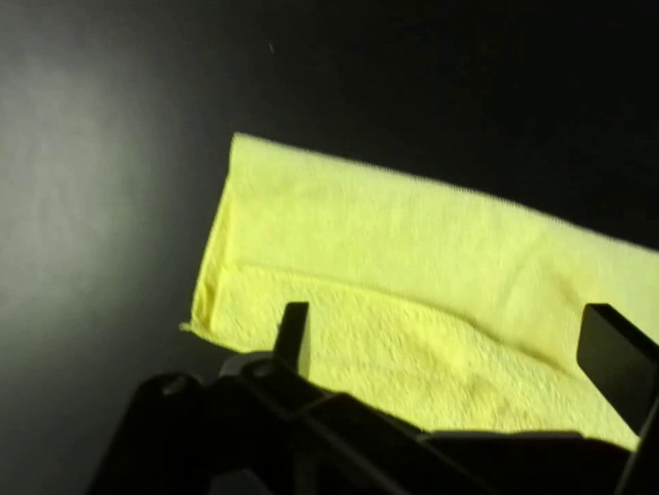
<question>How much more depth does the spot at pixel (5, 335) have than the cloth near (391, 219) in centimetres? Number only. If something is missing from the image, reply "None".</question>
<answer>4.8</answer>
<question>how far away is the spot at pixel (0, 296) from the camera in this shot
Use centimetres. Number only.</question>
<answer>36.0</answer>
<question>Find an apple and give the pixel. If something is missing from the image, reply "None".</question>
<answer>None</answer>
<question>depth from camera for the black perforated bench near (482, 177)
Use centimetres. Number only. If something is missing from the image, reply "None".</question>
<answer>None</answer>
<question>What's the camera depth reading for the spot at pixel (570, 382) in centimetres? Number only.</question>
<answer>31.3</answer>
